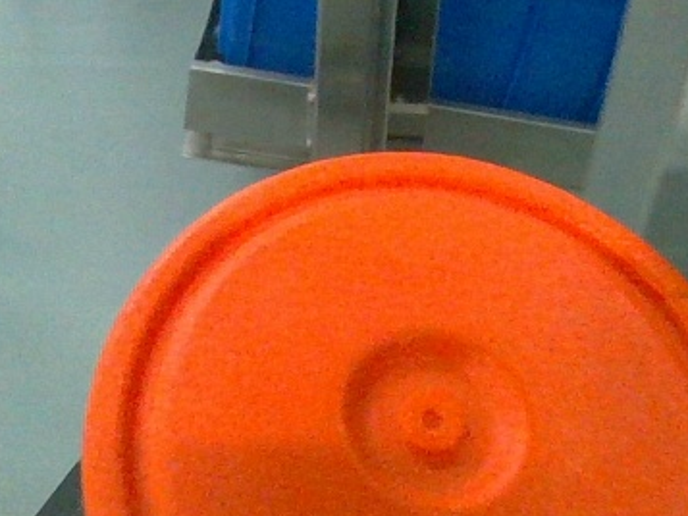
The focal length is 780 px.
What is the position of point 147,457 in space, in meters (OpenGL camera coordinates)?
(-0.016, -0.016, -0.064)

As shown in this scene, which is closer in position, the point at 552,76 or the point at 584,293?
the point at 584,293

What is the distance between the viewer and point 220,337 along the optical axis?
64mm

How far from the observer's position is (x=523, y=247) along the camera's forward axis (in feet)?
0.223

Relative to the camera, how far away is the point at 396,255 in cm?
6.6

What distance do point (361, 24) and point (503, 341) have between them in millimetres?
679

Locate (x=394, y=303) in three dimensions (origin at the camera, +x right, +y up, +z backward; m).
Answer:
(0.004, -0.004, -0.066)

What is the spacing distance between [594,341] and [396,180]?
0.071 feet

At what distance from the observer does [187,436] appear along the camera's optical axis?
0.064m

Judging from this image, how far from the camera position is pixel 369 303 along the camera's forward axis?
0.065 m

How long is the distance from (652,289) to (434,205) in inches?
0.80

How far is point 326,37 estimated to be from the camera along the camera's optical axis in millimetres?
712

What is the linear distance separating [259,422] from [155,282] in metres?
0.015

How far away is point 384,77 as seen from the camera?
2.280 feet

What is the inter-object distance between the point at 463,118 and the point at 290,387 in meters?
0.790

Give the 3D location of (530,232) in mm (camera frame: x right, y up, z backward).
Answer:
(16, 2, -68)

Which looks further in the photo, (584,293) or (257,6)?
(257,6)

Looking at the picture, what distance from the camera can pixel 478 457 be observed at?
0.067m

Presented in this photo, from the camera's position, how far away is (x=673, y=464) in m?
0.067

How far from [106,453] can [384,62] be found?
0.656 m
